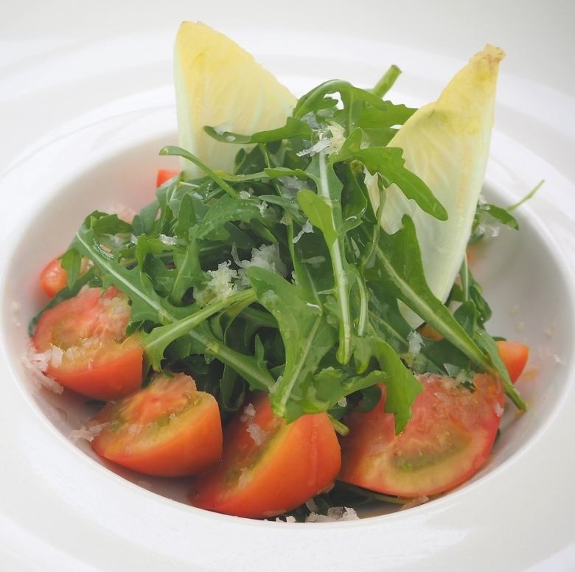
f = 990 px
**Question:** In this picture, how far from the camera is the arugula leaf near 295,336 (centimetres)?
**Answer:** 28.5

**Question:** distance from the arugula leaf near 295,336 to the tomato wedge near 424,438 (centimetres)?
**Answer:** 6.3

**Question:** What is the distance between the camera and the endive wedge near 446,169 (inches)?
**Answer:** 12.5

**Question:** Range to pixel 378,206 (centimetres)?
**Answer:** 32.1

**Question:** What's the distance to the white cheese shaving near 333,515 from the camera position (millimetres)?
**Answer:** 313

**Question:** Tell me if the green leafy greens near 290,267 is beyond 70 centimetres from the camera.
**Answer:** no

